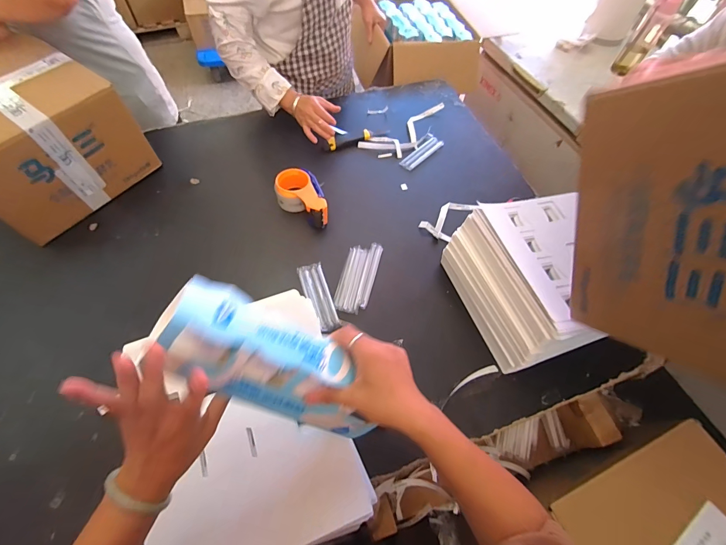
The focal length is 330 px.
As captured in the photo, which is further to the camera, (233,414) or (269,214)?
(269,214)

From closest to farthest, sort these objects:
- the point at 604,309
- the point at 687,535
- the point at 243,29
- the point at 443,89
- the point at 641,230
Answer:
the point at 641,230 → the point at 604,309 → the point at 687,535 → the point at 243,29 → the point at 443,89

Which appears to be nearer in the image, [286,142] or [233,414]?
[233,414]

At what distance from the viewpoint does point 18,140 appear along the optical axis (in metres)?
0.584

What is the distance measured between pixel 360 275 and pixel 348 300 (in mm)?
64

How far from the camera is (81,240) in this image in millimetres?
727

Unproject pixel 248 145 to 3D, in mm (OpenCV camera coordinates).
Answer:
(-313, -347, 901)

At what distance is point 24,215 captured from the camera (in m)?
0.657

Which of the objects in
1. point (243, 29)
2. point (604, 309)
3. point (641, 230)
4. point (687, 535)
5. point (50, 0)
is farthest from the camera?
point (243, 29)

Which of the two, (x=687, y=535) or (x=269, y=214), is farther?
(x=269, y=214)

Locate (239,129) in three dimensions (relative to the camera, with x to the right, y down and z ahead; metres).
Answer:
(-0.347, -0.400, 0.924)

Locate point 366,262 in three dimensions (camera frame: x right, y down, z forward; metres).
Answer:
(0.006, -0.022, 0.716)

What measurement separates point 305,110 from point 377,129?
0.690 ft

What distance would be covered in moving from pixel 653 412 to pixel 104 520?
1614 millimetres

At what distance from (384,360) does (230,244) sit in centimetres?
53.8

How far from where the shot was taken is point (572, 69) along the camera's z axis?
3.586ft

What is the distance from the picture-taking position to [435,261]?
744 millimetres

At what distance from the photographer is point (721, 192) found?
1.059 feet

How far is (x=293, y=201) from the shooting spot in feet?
2.487

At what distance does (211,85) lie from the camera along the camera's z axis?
2258 millimetres

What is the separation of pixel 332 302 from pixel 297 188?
11.09 inches

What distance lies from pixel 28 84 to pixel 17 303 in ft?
1.446

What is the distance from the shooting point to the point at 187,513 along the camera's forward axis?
0.407 metres
